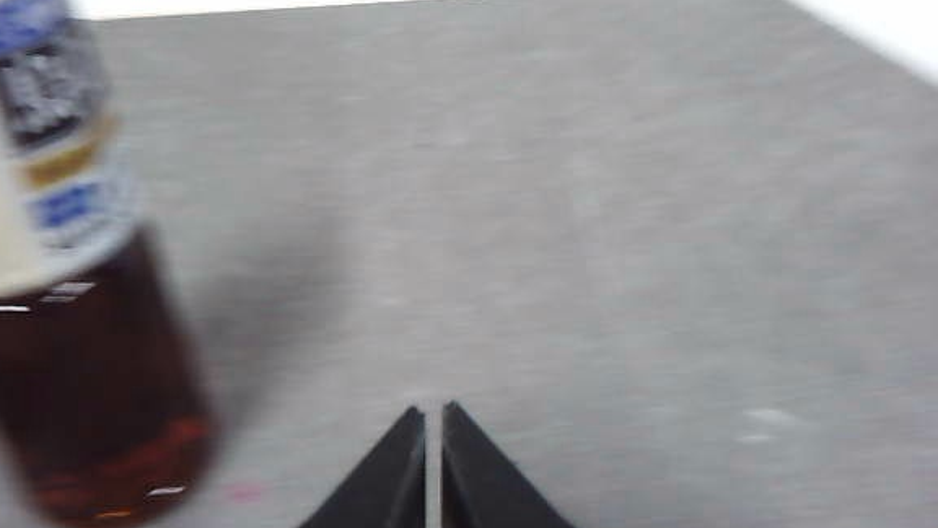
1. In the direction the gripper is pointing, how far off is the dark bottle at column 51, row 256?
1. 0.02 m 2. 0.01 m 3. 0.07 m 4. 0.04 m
3
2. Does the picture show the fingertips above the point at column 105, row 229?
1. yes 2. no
2
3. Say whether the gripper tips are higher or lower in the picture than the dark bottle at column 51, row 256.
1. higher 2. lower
2
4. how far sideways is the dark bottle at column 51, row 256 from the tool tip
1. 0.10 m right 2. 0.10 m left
2
